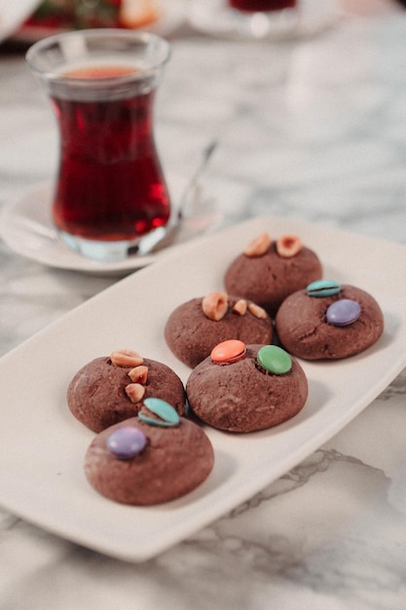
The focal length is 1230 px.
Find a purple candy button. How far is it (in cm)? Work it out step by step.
Location: (126, 442)
Edge pixels: (107, 446), (145, 438)
Apparent size = √((145 - 107)² + (446 - 438)²) = 39 px
Physical size ≈ 1.2 cm
Depth = focal length · physical size / apparent size = 1230 · 1.2 / 39 = 37.8 cm
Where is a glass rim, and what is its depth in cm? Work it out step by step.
Location: (101, 36)
Edge pixels: (25, 58), (169, 50)
Apparent size = √((169 - 25)² + (58 - 50)²) = 144 px
Physical size ≈ 6.6 cm
Depth = focal length · physical size / apparent size = 1230 · 6.6 / 144 = 56.4 cm
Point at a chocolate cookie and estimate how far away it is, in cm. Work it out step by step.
Location: (149, 459)
Edge pixels: (85, 469), (212, 449)
Apparent size = √((212 - 85)² + (469 - 449)²) = 129 px
Physical size ≈ 4.1 cm
Depth = focal length · physical size / apparent size = 1230 · 4.1 / 129 = 39.1 cm
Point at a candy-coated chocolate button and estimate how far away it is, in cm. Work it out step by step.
Location: (160, 412)
Edge pixels: (139, 411), (179, 419)
Apparent size = √((179 - 139)² + (419 - 411)²) = 41 px
Physical size ≈ 1.3 cm
Depth = focal length · physical size / apparent size = 1230 · 1.3 / 41 = 39.0 cm
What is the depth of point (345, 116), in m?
0.752
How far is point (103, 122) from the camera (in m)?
0.522
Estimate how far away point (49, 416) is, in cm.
42.7
